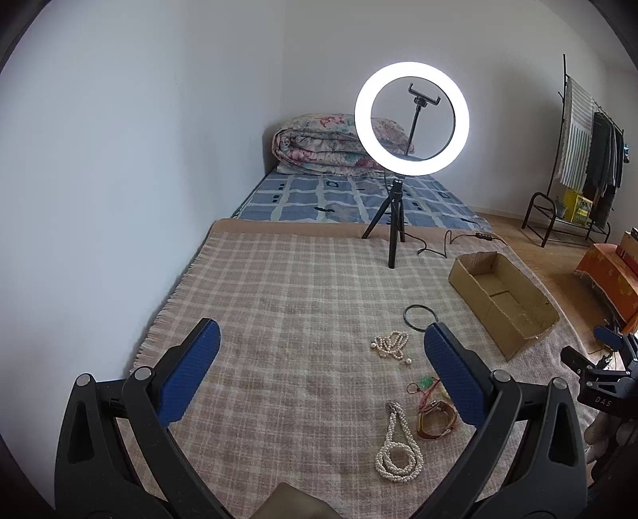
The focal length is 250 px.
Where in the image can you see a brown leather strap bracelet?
(436,418)

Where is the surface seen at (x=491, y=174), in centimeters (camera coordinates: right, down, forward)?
(144.4, -65.1, 162.5)

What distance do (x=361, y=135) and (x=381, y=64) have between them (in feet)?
4.434

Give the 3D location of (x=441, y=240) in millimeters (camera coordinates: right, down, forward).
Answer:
(364, -33, 674)

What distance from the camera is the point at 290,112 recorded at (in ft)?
4.873

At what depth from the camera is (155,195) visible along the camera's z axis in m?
0.385

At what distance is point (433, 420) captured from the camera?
0.254 metres

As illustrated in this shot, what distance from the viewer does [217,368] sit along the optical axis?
1.043 feet

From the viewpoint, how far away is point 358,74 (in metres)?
1.327

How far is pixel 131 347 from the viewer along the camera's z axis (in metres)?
0.311

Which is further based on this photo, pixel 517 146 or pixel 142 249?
pixel 517 146

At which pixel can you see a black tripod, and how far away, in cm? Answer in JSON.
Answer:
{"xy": [396, 193], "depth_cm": 54.2}

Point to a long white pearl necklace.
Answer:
[399, 450]

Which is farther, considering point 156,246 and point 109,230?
point 156,246

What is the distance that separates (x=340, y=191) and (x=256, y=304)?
0.723 metres

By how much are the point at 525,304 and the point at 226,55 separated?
1.056 metres

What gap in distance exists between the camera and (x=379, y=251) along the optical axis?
0.613 m

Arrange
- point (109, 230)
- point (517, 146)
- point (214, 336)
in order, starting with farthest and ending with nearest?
point (517, 146)
point (109, 230)
point (214, 336)

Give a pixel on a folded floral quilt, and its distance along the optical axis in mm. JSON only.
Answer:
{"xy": [319, 144], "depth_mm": 1162}

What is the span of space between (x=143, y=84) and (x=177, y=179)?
23.2 centimetres

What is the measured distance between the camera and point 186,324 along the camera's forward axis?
37.7cm

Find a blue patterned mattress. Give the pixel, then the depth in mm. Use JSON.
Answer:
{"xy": [343, 195], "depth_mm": 977}
